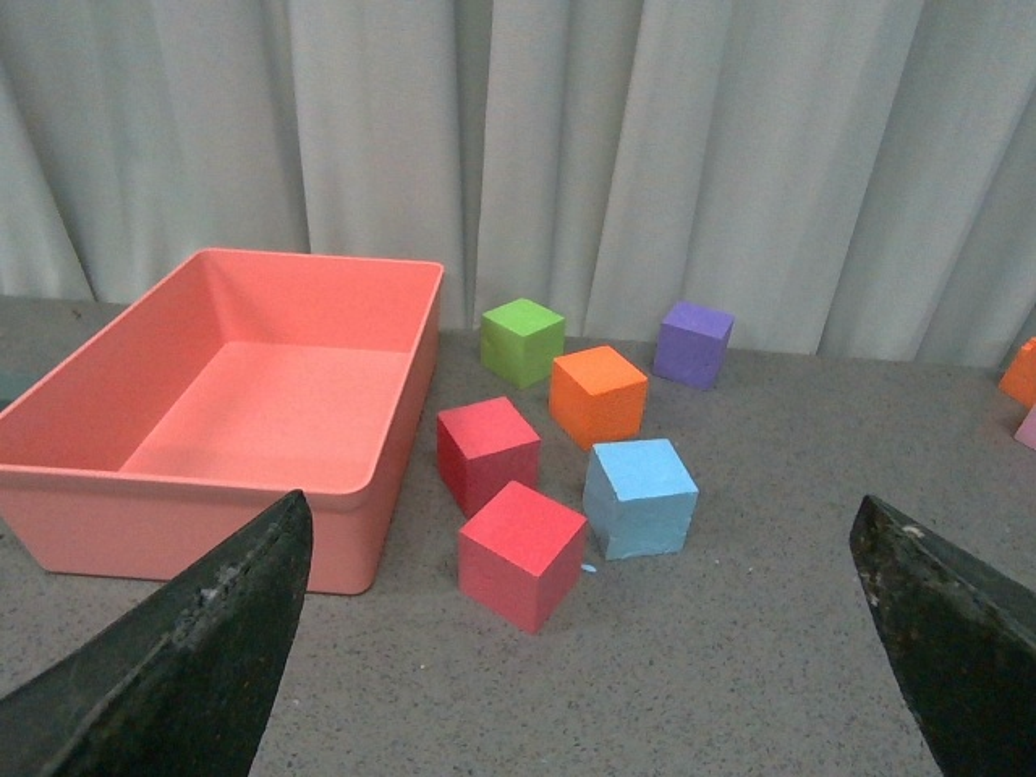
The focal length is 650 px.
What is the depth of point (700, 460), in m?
0.561
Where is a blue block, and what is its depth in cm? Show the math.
Pixel: (641, 492)
Endpoints: (634, 440), (645, 555)
Apparent size = √((645 − 634)² + (555 − 440)²) = 116 px
True size ≈ 8.2 cm
Distance = focal length × true size / apparent size = 650 × 8.2 / 116 = 45.9 cm
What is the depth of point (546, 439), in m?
0.574
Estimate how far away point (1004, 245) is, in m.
0.661
